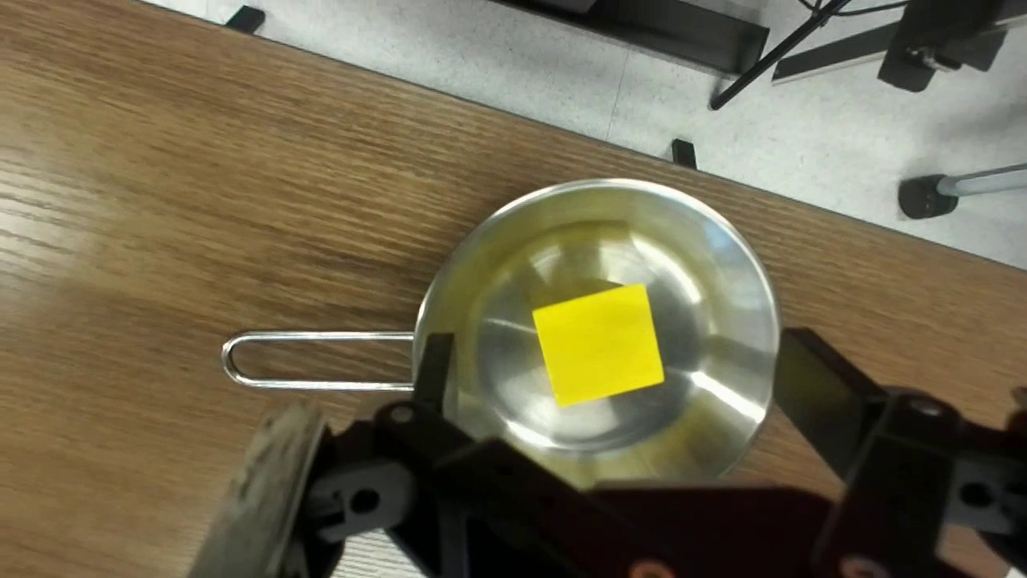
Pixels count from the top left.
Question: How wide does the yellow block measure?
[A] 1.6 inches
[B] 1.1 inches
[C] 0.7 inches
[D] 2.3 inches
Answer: [A] 1.6 inches

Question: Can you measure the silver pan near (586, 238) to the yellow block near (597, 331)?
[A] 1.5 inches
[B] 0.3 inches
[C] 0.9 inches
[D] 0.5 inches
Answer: [A] 1.5 inches

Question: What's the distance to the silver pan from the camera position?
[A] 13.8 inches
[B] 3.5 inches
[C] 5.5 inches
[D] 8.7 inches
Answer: [D] 8.7 inches

